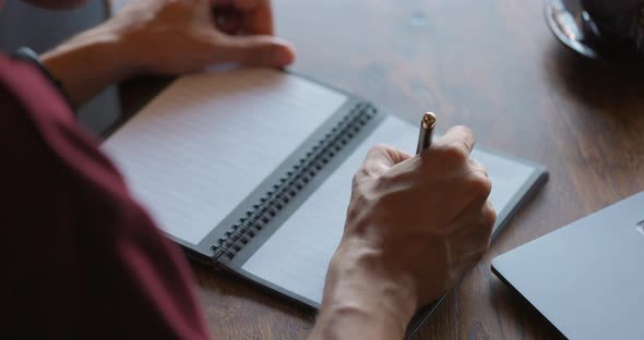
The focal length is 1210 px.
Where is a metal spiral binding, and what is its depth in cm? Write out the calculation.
Location: (293, 181)
Opposite edges: (214, 257), (369, 105)
Span in the image = √((369 - 214)² + (257 - 105)²) = 217 px
Real span ≈ 16.3 cm
Distance from the camera = focal length × real span / span in the image = 1210 × 16.3 / 217 = 90.9 cm
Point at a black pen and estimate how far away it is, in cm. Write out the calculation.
Location: (426, 132)
Opposite edges: (419, 153), (430, 112)
Span in the image = √((430 - 419)² + (153 - 112)²) = 42 px
Real span ≈ 2.8 cm
Distance from the camera = focal length × real span / span in the image = 1210 × 2.8 / 42 = 80.7 cm
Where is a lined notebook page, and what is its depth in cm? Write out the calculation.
Location: (330, 206)
Opposite edges: (242, 267), (491, 154)
Span in the image = √((491 - 242)² + (267 - 154)²) = 273 px
Real span ≈ 19.7 cm
Distance from the camera = focal length × real span / span in the image = 1210 × 19.7 / 273 = 87.3 cm
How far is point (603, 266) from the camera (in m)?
0.822
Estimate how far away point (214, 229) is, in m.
0.874
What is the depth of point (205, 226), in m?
0.877
